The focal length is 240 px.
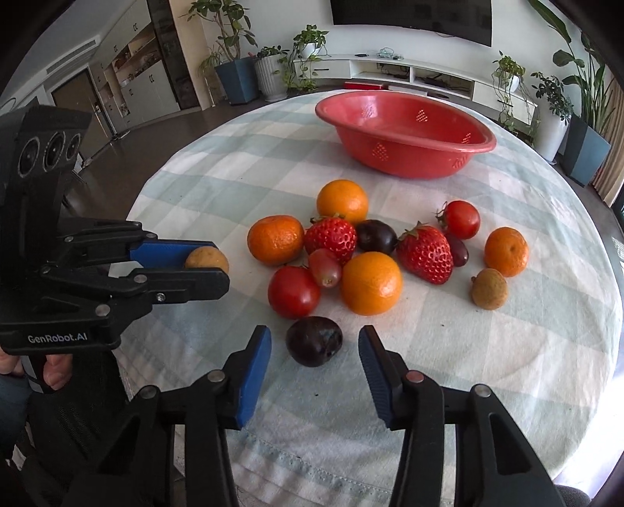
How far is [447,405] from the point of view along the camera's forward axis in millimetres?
61

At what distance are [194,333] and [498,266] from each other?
0.213m

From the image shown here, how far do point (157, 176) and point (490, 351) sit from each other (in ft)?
1.449

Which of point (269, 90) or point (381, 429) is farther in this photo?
point (269, 90)

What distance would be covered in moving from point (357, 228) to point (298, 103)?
1.253 ft

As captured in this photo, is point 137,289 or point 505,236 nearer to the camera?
point 137,289

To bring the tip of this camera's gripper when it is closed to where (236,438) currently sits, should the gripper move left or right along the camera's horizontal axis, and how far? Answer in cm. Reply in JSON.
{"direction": "left", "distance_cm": 4.2}

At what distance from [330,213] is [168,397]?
14.0cm

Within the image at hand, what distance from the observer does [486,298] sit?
11.9 centimetres

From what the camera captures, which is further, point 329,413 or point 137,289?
point 329,413

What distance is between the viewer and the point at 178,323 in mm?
143

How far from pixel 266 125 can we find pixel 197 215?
8.59 inches

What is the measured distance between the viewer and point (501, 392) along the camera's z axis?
0.312 feet

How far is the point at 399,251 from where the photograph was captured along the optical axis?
146mm

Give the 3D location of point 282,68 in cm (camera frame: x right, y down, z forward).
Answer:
(-28.1, -186.3, 160.2)

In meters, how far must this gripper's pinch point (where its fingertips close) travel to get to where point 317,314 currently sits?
0.016

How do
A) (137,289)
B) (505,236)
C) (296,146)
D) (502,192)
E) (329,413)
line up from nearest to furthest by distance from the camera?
(137,289) < (329,413) < (505,236) < (502,192) < (296,146)

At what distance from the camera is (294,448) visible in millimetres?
96

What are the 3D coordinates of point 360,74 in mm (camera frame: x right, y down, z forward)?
(414, -1699, 1524)

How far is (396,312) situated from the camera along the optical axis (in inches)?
5.45

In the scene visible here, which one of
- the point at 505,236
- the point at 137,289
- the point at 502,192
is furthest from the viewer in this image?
the point at 502,192

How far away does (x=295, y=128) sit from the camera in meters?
0.302

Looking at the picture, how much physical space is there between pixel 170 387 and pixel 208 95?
331.9cm

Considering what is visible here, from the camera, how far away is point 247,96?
6.428ft

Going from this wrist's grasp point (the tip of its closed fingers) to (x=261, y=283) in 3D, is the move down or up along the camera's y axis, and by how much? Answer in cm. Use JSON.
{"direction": "up", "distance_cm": 2.8}

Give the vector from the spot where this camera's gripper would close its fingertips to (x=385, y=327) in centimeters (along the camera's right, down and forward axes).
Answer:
(4.2, -0.3, 0.4)

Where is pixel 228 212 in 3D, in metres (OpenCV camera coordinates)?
(-0.078, -0.054, 0.207)
